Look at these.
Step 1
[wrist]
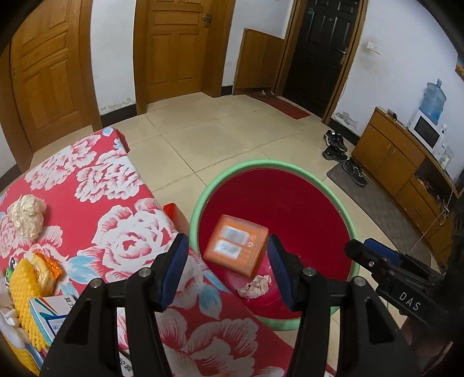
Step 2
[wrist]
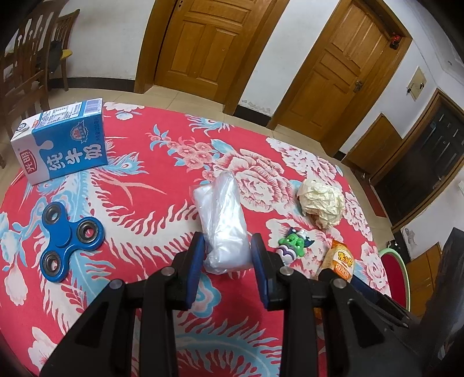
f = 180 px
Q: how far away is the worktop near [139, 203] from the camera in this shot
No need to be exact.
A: about 15cm
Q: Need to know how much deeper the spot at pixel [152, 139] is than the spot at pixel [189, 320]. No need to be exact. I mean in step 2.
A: about 10cm
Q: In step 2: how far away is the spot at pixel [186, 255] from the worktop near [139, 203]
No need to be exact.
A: about 9cm
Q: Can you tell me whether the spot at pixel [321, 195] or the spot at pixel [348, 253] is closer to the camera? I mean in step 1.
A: the spot at pixel [348, 253]
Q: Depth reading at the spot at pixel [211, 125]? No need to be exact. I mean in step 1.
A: about 139cm
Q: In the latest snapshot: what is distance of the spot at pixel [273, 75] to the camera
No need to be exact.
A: about 125cm
